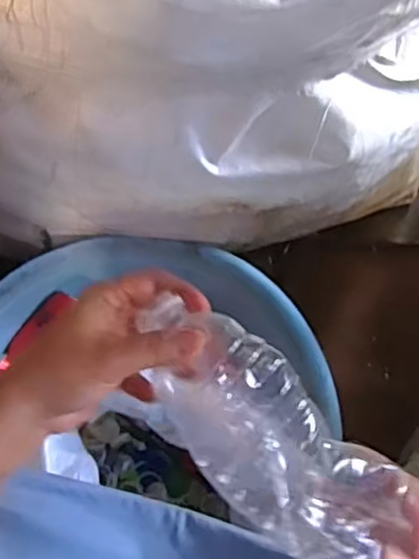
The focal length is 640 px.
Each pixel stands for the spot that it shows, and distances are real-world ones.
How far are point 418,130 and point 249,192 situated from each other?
0.261 m

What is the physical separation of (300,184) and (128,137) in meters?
0.246

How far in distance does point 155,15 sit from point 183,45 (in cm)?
8.9

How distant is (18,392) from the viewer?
35.6cm

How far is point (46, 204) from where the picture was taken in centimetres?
88.5

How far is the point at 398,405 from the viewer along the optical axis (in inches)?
41.93

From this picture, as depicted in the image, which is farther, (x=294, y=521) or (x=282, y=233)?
(x=282, y=233)

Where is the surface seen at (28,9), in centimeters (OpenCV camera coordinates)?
(-15.9, -23.7, 52.8)

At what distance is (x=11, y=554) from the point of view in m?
0.595

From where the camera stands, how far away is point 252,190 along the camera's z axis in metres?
0.869

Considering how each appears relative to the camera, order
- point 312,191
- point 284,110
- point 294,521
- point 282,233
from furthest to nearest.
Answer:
point 282,233
point 312,191
point 284,110
point 294,521

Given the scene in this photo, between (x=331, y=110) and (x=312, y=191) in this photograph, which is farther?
(x=312, y=191)

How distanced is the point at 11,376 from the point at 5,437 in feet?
0.102

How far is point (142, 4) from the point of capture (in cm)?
47.1

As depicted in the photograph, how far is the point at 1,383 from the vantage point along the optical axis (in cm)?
36.1

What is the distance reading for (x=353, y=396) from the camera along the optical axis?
108.6cm

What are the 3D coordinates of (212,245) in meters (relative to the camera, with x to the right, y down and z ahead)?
(0.005, -0.059, 1.032)

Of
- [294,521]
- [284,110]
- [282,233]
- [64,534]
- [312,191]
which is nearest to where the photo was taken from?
[294,521]

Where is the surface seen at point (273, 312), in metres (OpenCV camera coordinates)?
(0.097, 0.044, 1.004)

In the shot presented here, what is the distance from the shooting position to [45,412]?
35.8cm

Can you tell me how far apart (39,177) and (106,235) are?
0.635 feet

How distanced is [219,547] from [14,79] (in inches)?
21.03
